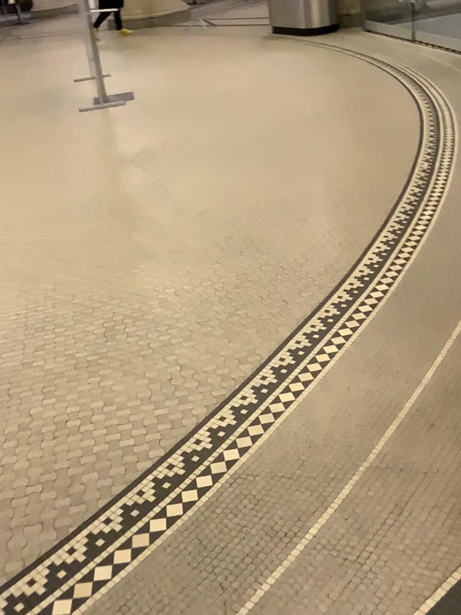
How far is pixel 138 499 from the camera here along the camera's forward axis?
6.76ft

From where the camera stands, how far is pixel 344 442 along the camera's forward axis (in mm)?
2187

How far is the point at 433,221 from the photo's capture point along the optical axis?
3561 mm

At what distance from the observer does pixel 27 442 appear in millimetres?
2339

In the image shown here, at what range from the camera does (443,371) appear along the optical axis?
2431 mm

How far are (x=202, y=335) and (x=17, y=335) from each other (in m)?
0.76

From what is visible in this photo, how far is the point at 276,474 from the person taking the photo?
210 centimetres

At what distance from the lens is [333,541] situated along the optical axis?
1.85m

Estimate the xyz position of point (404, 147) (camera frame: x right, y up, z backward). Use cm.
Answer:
(106, 98, -461)

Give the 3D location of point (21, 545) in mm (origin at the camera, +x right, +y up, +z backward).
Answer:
(-533, -601, -1944)

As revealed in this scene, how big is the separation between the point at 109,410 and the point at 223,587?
0.84 meters

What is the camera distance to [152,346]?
2.79 m

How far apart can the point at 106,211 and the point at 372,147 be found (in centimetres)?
172

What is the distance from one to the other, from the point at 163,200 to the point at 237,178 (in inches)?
19.1

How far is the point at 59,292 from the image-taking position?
329cm

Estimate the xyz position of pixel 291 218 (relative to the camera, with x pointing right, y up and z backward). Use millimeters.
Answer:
(304, 450, -3793)

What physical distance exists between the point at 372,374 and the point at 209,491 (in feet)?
2.34
